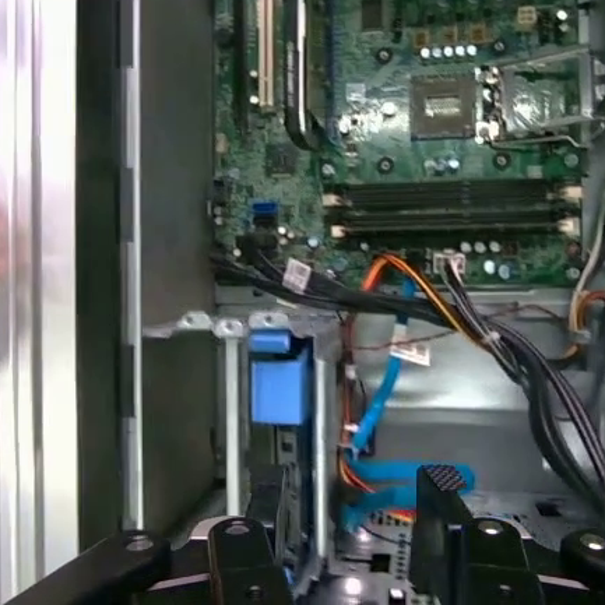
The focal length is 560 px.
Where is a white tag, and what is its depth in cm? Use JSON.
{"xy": [415, 352], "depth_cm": 32.6}
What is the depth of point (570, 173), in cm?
35.2
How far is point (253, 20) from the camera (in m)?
0.388
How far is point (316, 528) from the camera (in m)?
0.247
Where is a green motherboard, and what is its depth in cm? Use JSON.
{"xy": [403, 74], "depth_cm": 37.2}
